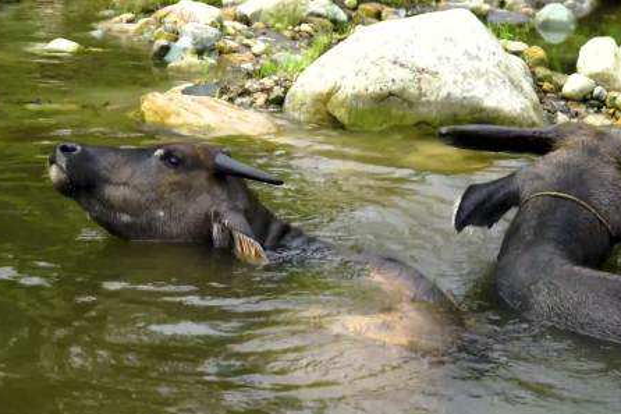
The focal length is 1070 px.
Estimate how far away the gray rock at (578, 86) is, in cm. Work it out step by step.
Endpoints: (561, 87), (595, 86)
Real size: about 36.4 cm
Size in pixels = sqrt((595 - 561)^2 + (87 - 86)^2) = 34 px
Distance = focal length * real size / size in pixels = 1070 * 36.4 / 34 = 1145.5 cm
